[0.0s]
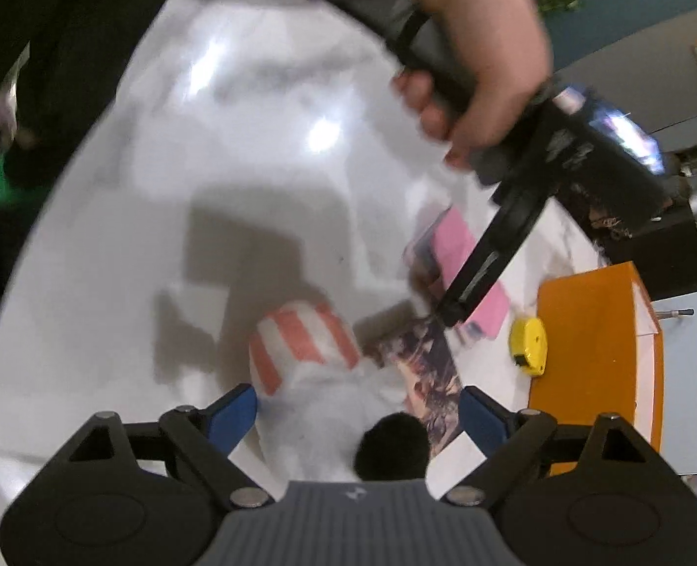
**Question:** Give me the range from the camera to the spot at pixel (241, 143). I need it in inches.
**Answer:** 9.1 inches.

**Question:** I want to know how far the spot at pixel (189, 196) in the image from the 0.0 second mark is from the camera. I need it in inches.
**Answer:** 8.1 inches.

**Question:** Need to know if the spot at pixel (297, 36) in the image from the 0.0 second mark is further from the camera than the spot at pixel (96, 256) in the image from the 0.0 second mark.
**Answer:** Yes.

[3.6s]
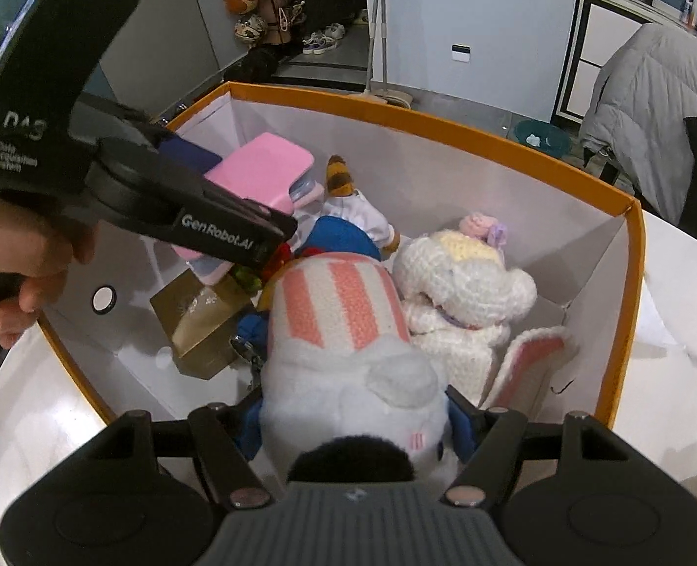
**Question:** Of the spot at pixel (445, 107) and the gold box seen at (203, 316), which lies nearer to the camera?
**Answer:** The gold box seen at (203, 316).

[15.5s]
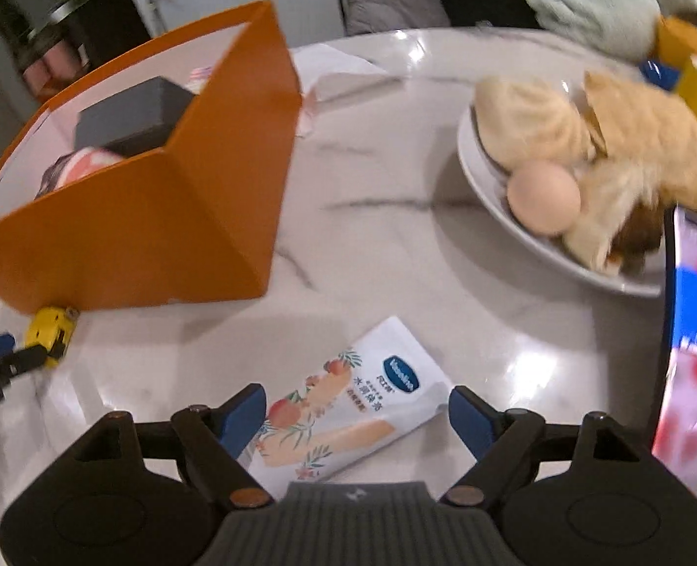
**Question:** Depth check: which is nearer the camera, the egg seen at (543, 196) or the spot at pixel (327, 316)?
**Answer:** The egg seen at (543, 196).

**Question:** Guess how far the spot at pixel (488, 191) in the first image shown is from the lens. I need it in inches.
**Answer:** 14.9 inches.

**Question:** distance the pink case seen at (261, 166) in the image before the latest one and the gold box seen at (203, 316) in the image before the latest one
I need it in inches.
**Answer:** 3.9 inches.

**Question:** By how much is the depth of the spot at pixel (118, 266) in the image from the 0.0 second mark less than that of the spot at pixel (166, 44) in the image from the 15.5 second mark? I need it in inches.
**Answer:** 3.0 inches.

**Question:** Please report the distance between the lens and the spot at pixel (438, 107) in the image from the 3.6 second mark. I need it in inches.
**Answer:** 64.5 inches.

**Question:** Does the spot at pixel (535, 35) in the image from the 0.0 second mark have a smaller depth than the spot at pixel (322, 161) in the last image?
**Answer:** Yes.

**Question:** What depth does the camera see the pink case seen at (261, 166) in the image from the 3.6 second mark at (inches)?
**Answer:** 8.6 inches.

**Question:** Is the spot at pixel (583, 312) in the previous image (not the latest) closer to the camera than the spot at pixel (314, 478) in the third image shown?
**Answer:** No.

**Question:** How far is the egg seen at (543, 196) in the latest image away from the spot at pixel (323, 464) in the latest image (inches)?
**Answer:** 6.5 inches.

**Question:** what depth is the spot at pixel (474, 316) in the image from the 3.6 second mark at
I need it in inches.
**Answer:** 7.0 inches.

